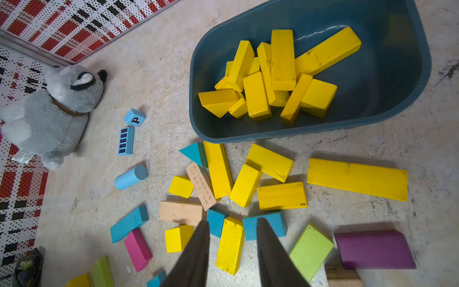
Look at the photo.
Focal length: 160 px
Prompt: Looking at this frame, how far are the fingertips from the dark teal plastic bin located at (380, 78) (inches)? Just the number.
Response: 9.2

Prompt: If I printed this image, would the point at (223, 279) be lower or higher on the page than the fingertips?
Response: lower

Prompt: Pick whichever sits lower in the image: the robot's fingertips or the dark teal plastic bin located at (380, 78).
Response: the robot's fingertips

